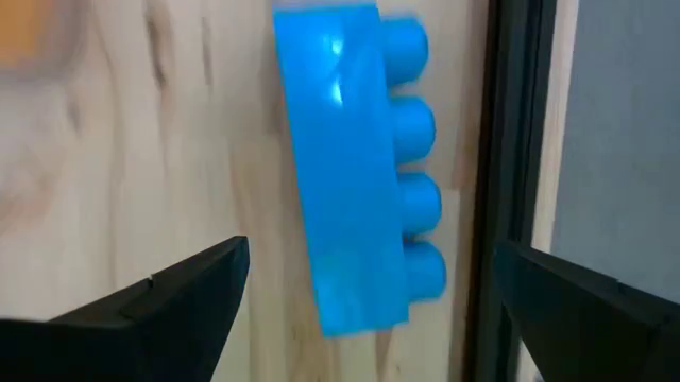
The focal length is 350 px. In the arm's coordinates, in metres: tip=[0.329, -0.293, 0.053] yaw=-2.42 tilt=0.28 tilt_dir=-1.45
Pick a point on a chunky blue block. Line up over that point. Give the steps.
Chunky blue block: pixel (367, 207)
Spot straight below the gripper: (354, 227)
Offset right in the image: about 0.005 m
Offset up in the image: about 0.009 m
Image right, in the arm's axes = (cos(yaw), sin(yaw)) = (cos(-2.42), sin(-2.42)) = (-0.751, -0.661)
Image up, in the arm's axes = (-sin(yaw), cos(yaw)) = (0.661, -0.751)
Move = offset right * image right + offset up * image up = 0.005 * (-0.751, -0.661) + 0.009 * (0.661, -0.751) = (0.002, -0.010) m
Target = tip + move = (0.329, -0.293) + (0.002, -0.010) = (0.331, -0.303) m
Length of the move = sqrt(0.002^2 + (-0.010)^2) = 0.010 m
Lined up before moving (within 0.02 m)? 0.010 < 0.02, so yes
